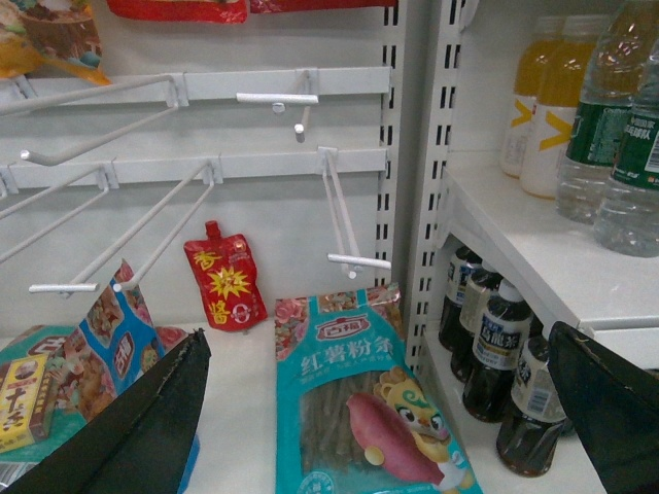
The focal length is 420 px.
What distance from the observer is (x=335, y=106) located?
52.3 centimetres

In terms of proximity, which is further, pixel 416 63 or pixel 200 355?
pixel 416 63

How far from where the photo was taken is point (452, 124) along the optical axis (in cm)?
55.6

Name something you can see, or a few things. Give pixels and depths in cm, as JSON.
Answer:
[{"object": "red pouch", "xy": [224, 277], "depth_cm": 61.6}, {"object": "teal snack bag", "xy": [355, 412], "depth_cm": 45.6}]

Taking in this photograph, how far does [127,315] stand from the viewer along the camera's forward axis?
15.06 inches

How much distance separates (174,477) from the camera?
83 mm

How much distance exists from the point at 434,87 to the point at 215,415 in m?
0.498

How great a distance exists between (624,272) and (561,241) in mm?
61

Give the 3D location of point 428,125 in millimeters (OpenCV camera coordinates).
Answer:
(120, -183, 556)

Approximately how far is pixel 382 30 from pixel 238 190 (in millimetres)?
272

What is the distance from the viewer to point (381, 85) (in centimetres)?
49.4

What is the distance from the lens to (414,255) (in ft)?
2.187

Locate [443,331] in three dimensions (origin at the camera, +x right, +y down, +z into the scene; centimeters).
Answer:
(17.0, 11.7, 67.8)

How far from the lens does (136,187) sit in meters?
0.545

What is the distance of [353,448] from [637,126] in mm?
385

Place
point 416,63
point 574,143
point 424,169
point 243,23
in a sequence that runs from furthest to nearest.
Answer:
point 424,169
point 416,63
point 243,23
point 574,143

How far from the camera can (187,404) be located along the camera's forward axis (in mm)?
86

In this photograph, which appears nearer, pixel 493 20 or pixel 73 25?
pixel 73 25
